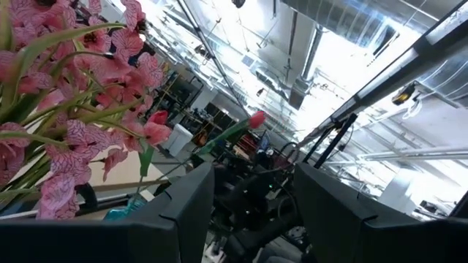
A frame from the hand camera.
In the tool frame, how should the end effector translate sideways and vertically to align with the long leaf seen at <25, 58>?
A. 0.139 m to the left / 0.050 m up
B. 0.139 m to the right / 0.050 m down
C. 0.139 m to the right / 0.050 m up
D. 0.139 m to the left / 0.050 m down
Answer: A.
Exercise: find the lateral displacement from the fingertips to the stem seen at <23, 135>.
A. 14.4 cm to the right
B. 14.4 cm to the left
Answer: B.
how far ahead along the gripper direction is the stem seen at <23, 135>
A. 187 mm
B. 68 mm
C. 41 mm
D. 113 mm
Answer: C.
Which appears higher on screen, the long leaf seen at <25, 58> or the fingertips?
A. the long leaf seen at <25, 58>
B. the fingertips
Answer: A.
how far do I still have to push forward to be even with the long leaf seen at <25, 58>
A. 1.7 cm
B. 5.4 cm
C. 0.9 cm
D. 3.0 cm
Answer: B.
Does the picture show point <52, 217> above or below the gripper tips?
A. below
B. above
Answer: A.
